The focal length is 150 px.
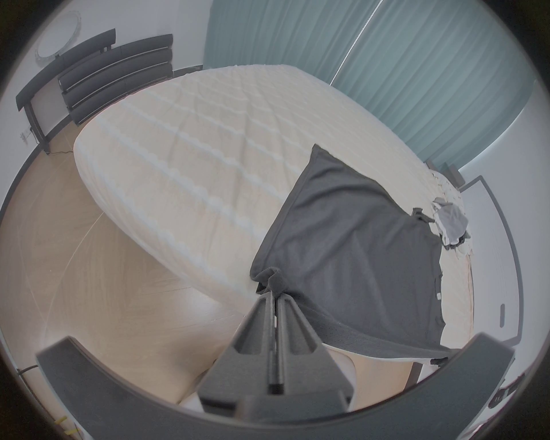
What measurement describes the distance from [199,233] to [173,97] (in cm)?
38.4

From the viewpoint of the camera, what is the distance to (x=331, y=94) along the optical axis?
2.267ft

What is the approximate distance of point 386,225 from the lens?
29.8 cm

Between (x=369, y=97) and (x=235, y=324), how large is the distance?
6.452 feet

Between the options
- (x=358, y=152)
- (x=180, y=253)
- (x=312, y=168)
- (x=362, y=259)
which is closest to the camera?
(x=180, y=253)

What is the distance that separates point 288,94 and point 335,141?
0.280 m

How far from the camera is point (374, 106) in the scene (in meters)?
1.049

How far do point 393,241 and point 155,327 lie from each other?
0.793 m

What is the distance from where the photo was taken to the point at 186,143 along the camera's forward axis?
0.736 feet

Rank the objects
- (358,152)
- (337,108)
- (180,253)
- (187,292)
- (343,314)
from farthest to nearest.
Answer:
(337,108) > (187,292) > (358,152) > (343,314) > (180,253)

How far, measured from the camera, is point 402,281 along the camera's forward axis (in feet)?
0.817

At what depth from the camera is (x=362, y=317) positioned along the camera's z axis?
19.8cm

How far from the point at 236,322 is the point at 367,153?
30.86 inches

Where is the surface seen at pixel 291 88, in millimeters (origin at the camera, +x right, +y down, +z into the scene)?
(75, -567, 513)

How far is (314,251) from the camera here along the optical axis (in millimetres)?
215

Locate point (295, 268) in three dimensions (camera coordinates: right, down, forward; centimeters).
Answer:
(2.9, 6.7, 19.7)

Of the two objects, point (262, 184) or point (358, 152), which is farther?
point (358, 152)

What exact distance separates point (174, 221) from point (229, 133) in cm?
20.1

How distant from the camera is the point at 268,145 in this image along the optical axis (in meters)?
0.286

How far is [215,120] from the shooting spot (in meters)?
0.272

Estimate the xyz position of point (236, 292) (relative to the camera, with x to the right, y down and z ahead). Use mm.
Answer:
(-48, 91, 175)

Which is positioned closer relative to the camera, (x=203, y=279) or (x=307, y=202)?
(x=203, y=279)

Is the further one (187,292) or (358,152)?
(187,292)
